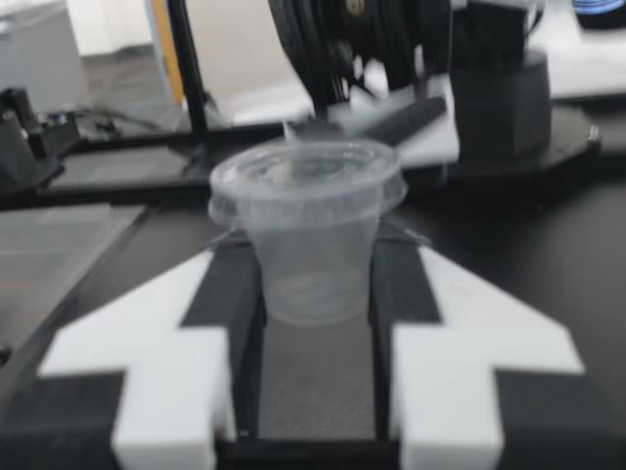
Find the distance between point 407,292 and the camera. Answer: about 83 millimetres
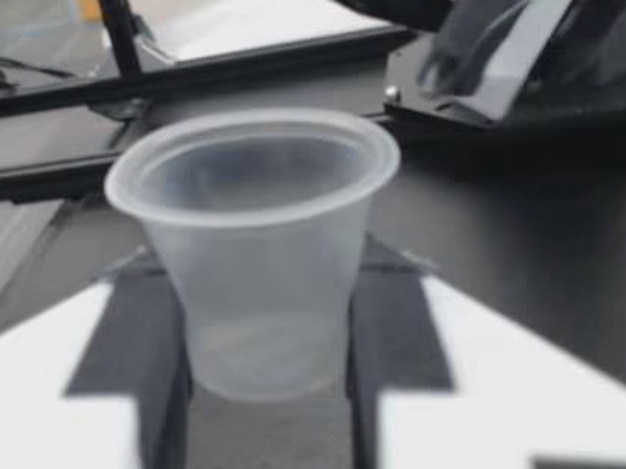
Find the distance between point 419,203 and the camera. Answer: about 552 millimetres
